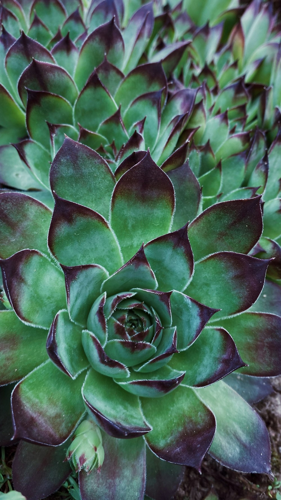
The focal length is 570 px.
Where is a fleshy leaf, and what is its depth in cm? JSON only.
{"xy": [141, 205], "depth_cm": 17.4}
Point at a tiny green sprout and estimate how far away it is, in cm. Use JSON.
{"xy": [86, 447], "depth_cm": 16.1}
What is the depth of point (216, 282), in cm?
17.2
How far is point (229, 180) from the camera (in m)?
0.229
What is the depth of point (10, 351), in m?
0.165
